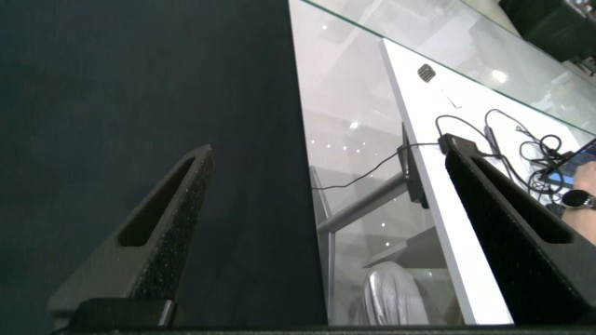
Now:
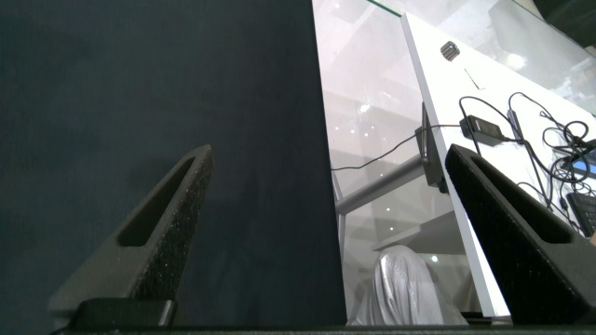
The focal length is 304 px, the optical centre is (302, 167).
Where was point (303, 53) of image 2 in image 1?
[283, 81]
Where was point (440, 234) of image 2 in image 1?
[427, 249]
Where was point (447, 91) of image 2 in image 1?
[424, 111]
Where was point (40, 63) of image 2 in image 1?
[33, 102]
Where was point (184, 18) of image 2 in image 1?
[170, 53]
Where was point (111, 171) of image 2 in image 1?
[99, 201]
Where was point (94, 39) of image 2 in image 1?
[84, 77]
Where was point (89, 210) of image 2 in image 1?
[78, 239]
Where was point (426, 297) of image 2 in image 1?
[415, 313]
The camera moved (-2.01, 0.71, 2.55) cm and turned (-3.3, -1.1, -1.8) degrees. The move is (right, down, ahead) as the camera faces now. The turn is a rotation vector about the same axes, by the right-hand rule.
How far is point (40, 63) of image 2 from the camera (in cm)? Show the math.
Same point in image 1: (33, 102)
Lens distortion: small
Without the rotation = (33, 102) rotated by (3.3, 1.1, 1.8) degrees = (42, 76)
Disparity in y = 76 - 63 = 13 px
Pixels from centre = 76 - 167 = -91 px
Depth = (focal length * move down - pixels from centre * move ahead) / disparity = (304 * 0.71 - (-91) * 2.55) / 13 = (215.84 - (-232.05)) / 13 = 447.89 / 13 = 34.5 cm
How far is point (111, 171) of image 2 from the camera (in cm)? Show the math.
Same point in image 1: (99, 201)
Lens distortion: small
Without the rotation = (99, 201) rotated by (3.3, 1.1, 1.8) degrees = (107, 177)
Disparity in y = 177 - 171 = 6 px, too small to triangulate
Depth by eye: about 32.8 cm
